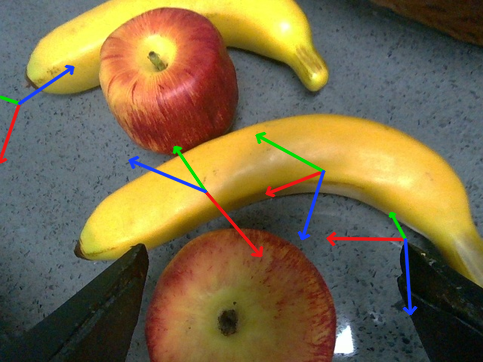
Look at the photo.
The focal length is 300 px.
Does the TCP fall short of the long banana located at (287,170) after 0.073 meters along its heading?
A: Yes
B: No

B

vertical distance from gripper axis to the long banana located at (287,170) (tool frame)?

up by 0.006 meters

